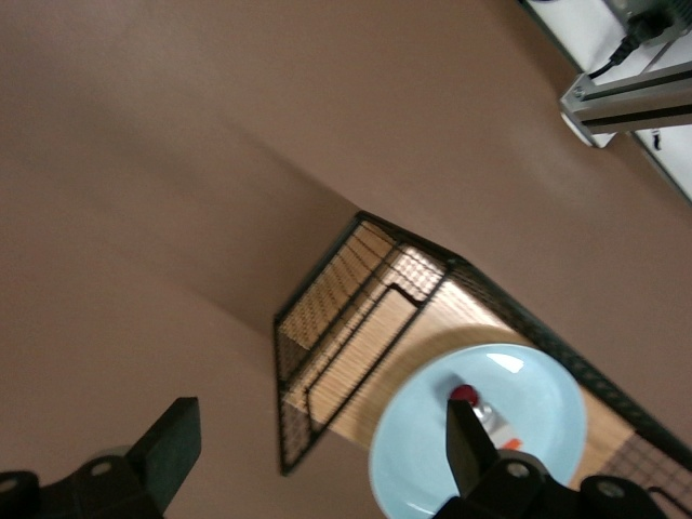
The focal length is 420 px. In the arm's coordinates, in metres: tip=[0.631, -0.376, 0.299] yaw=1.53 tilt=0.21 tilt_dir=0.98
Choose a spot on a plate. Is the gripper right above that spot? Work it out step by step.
Plate: at (540, 378)
Where the gripper would land: (289, 268)
Offset right in the image ≈ 0.194 m
Offset up in the image ≈ -0.070 m
Image right, in the arm's axes = (cos(yaw), sin(yaw)) = (cos(1.53), sin(1.53)) = (0.041, 0.999)
Image up, in the arm's axes = (-sin(yaw), cos(yaw)) = (-0.999, 0.041)
Move = offset right × image right + offset up × image up = 0.194 × (0.041, 0.999) + (-0.070) × (-0.999, 0.041) = (0.078, 0.191) m
Target = tip + move = (0.631, -0.376) + (0.078, 0.191) = (0.709, -0.185) m
Distance to move = √(0.078² + 0.191²) = 0.206 m
Lined up (within 0.02 m)? 0.206 ≥ 0.02, so no
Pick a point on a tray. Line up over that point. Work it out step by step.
Tray: at (357, 357)
Where the gripper would land: (289, 268)
Offset right in the image ≈ 0.044 m
Offset up in the image ≈ -0.040 m
Image right, in the arm's axes = (cos(yaw), sin(yaw)) = (cos(1.53), sin(1.53)) = (0.041, 0.999)
Image up, in the arm's axes = (-sin(yaw), cos(yaw)) = (-0.999, 0.041)
Move = offset right × image right + offset up × image up = 0.044 × (0.041, 0.999) + (-0.040) × (-0.999, 0.041) = (0.042, 0.042) m
Target = tip + move = (0.631, -0.376) + (0.042, 0.042) = (0.673, -0.334) m
Distance to move = √(0.042² + 0.042²) = 0.059 m
Lined up already (within 0.02 m)? 0.059 ≥ 0.02, so no
